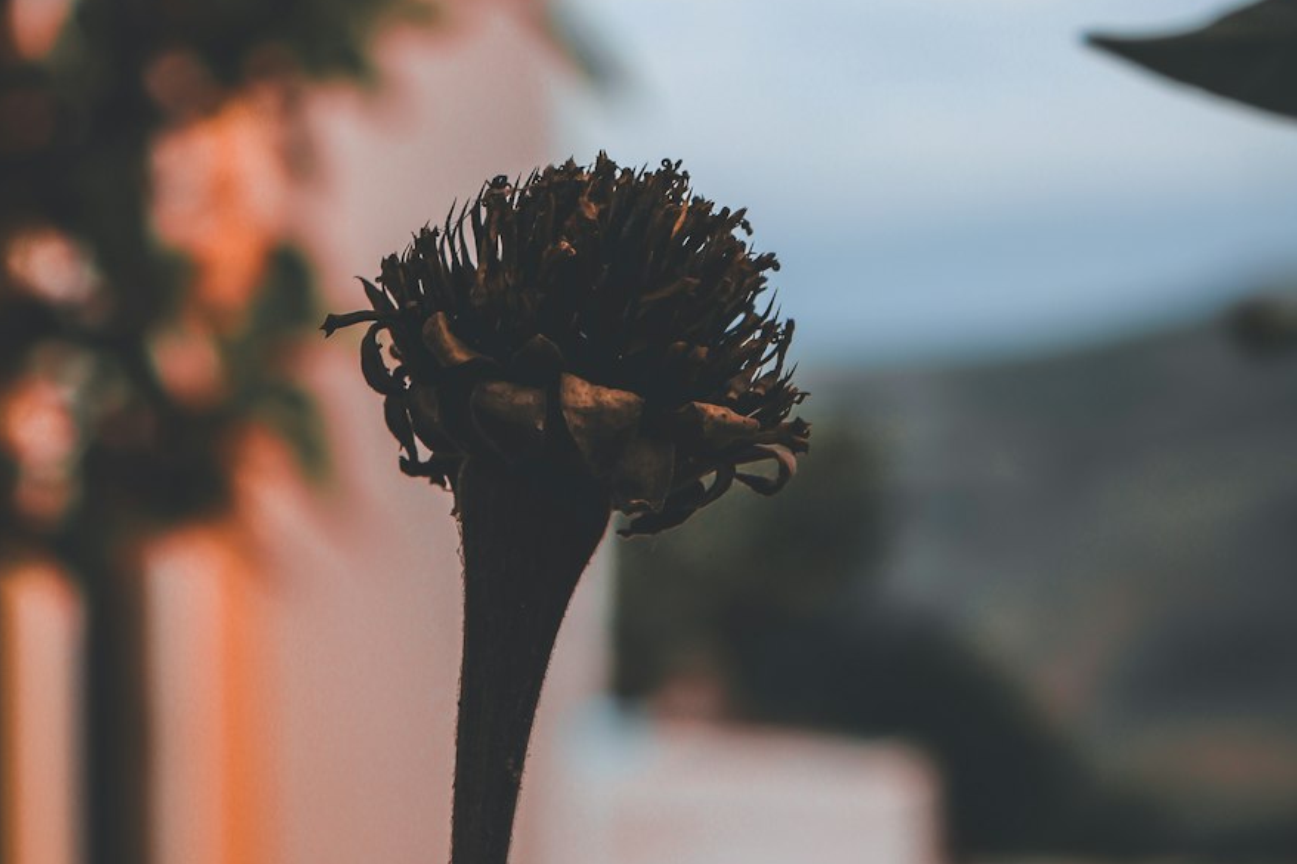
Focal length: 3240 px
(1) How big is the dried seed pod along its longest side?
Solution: About 1.4 inches.
